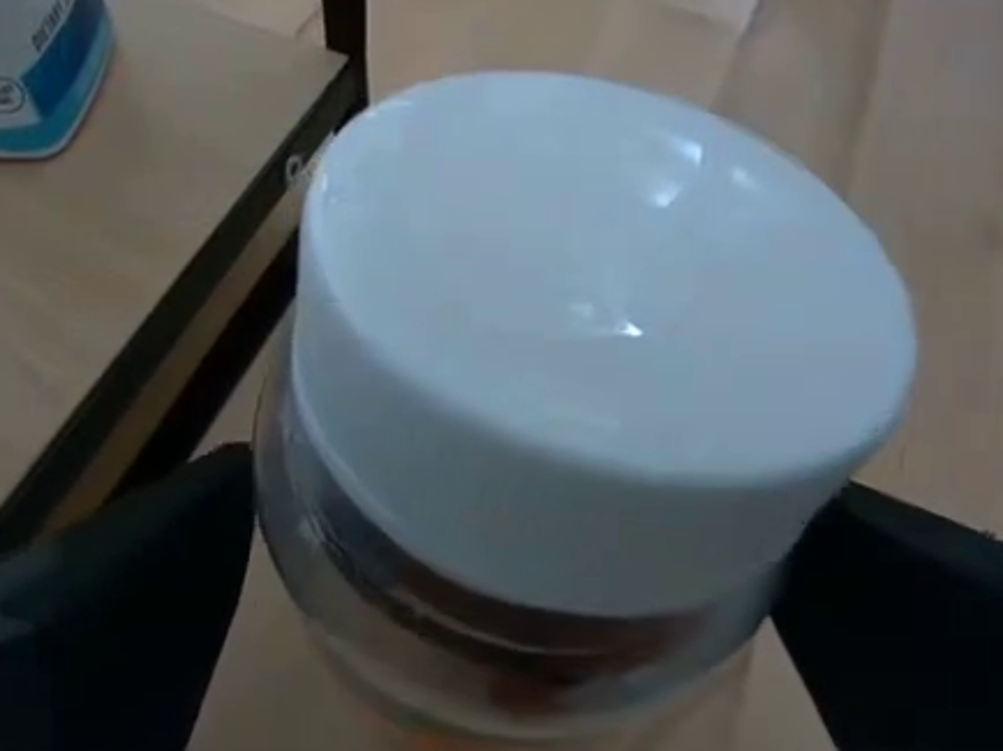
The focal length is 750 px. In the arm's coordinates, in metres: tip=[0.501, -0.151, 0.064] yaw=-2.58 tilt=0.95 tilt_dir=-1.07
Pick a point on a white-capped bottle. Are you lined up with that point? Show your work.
White-capped bottle: at (585, 370)
Spot straight below the gripper: (509, 486)
Error right in the picture ≈ -0.003 m
Error up in the picture ≈ -0.015 m, after correcting for the viewing angle (in raw pixels, the point is above the landing spot)
Picture right, in the arm's axes = (cos(yaw), sin(yaw)) = (cos(-2.58), sin(-2.58)) = (-0.846, -0.533)
Picture up, in the arm's axes = (-sin(yaw), cos(yaw)) = (0.533, -0.846)
Move = error right * picture right + error up * picture up = -0.003 * (-0.846, -0.533) + (-0.015) * (0.533, -0.846) = (-0.005, 0.014) m
Target = tip + move = (0.501, -0.151) + (-0.005, 0.014) = (0.496, -0.137) m
Distance to move = sqrt((-0.005)^2 + 0.014^2) = 0.015 m
Lined up (within 0.02 m)? 0.015 < 0.02, so yes
